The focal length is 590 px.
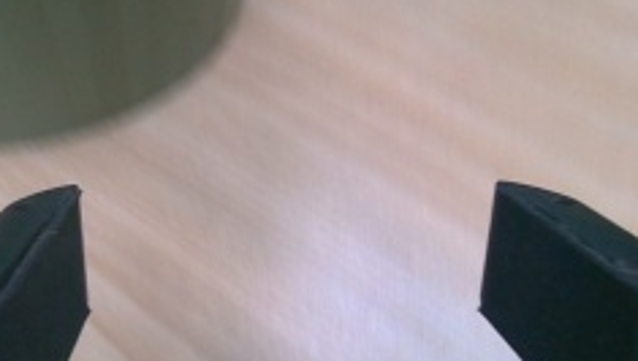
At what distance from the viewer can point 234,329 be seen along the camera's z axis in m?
0.15

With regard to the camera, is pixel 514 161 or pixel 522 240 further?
pixel 514 161

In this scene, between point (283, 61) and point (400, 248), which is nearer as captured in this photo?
point (400, 248)

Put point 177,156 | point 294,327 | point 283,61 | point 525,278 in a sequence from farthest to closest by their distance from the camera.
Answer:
point 283,61
point 177,156
point 294,327
point 525,278

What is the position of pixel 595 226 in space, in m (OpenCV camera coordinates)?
(0.037, 0.006, 0.085)

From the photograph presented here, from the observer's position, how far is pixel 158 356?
14.0 cm

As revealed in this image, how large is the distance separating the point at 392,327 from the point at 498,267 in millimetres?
62

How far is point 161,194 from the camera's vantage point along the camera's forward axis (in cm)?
16.6

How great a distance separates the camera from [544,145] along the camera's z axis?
0.20 meters

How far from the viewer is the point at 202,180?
0.560 feet

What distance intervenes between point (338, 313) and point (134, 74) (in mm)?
89

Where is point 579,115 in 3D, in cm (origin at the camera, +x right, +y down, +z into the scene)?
(8.4, -2.1, 20.6)

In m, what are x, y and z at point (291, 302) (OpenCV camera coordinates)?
(-0.008, 0.032, 0.154)

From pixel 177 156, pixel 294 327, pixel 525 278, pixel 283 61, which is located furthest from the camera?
pixel 283 61

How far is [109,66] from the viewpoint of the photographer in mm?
158

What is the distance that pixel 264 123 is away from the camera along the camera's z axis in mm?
186

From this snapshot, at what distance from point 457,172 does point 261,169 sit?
0.194 feet

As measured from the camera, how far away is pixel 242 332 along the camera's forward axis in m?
0.15

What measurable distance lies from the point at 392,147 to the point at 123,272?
3.51 inches

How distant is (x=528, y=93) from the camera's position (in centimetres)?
20.9

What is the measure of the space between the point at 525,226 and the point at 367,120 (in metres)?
0.10

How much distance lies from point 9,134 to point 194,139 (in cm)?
5.4

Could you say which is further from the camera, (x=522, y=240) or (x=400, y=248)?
(x=400, y=248)
